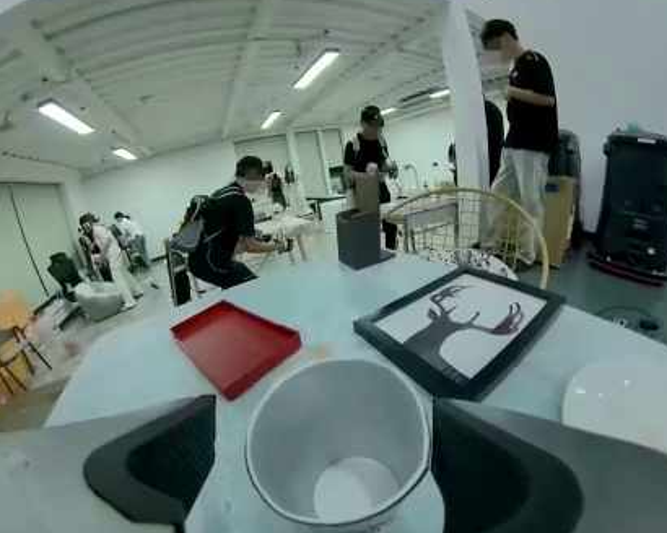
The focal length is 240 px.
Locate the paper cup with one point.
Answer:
(337, 450)

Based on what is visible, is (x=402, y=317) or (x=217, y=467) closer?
(x=217, y=467)

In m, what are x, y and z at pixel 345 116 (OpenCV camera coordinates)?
(0.292, -3.390, 5.120)

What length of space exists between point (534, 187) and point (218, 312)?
1.899 m

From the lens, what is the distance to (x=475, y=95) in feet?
5.849

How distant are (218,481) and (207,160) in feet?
19.113

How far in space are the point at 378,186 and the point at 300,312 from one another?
250 millimetres

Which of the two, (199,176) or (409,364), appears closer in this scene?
(409,364)

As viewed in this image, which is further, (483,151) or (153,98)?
(153,98)

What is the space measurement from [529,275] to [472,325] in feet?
5.943

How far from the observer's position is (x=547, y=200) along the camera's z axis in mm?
1402

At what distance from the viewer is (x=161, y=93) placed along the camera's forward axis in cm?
264.2

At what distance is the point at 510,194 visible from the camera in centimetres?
158.5

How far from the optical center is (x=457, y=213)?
2.055m

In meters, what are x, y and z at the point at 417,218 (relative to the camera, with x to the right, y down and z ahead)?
(0.634, -0.367, 1.813)

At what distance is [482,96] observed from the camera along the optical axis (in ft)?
5.928

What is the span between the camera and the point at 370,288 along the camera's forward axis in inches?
14.42

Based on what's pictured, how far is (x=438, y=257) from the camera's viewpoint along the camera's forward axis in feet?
2.335
